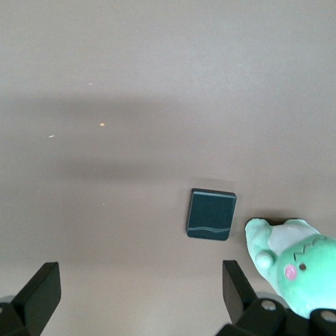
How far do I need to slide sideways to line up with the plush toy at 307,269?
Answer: right 184 millimeters
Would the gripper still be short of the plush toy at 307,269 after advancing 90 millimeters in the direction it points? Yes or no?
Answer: yes
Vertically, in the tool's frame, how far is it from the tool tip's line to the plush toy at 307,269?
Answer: down 78 millimeters
